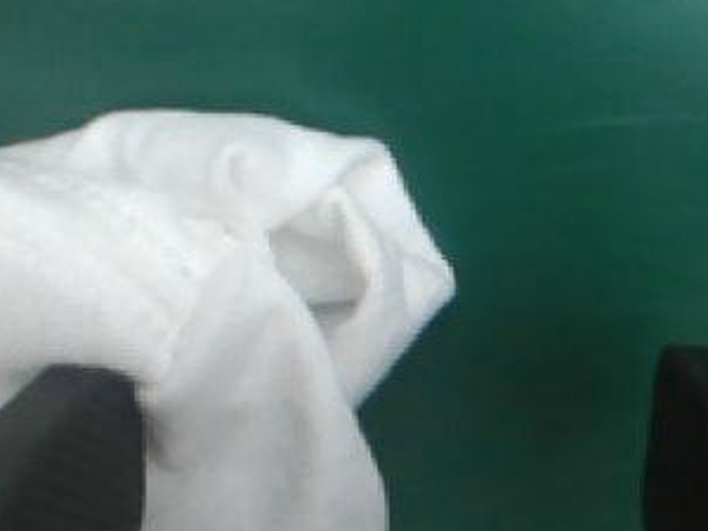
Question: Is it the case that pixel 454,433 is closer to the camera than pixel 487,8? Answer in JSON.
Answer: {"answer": false}

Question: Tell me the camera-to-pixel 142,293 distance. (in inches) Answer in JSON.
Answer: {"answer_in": 4.6}

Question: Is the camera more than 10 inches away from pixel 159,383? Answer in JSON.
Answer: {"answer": false}

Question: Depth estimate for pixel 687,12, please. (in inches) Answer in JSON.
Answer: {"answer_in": 4.7}

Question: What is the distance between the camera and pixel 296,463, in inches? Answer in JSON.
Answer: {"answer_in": 4.9}

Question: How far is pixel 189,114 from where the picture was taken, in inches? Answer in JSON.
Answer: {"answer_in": 4.9}

